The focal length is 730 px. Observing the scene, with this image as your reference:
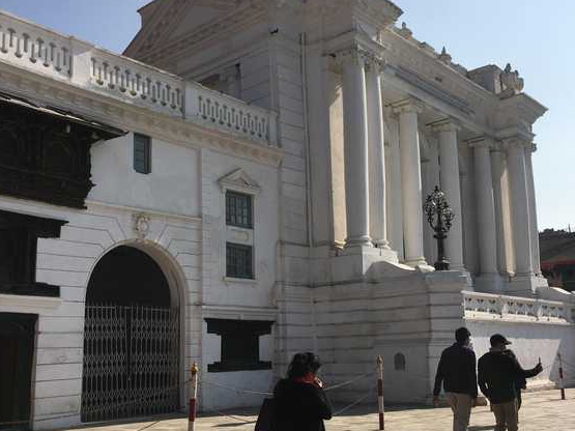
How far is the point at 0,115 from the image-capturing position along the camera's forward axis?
16356 mm

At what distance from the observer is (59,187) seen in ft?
57.8

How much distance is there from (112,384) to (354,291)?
879cm

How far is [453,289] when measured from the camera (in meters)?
22.3

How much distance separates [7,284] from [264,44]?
522 inches

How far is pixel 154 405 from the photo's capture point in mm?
19915

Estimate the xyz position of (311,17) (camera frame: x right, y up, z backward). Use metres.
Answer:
(0.87, 7.22, -26.37)

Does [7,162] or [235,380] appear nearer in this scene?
[7,162]

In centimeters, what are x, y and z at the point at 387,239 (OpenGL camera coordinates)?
(414, -100, -3000)

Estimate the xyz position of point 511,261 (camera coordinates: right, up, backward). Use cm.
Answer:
(1159, -238, -3770)

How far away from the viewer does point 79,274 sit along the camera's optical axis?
17908 millimetres

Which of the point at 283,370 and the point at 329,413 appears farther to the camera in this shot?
the point at 283,370

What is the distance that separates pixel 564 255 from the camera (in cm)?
6298

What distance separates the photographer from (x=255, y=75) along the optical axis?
25980 millimetres

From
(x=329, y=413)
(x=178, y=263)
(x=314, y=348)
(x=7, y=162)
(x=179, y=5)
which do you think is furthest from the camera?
(x=179, y=5)

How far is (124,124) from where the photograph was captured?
780 inches

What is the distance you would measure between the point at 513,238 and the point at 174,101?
21.8m

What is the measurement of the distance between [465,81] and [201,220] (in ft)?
58.6

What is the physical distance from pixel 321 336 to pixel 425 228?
1177 centimetres

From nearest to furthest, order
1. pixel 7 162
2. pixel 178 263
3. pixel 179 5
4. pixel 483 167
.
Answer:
pixel 7 162 < pixel 178 263 < pixel 179 5 < pixel 483 167

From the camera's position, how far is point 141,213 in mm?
19768

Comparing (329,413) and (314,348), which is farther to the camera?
(314,348)

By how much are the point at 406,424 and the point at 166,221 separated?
339 inches
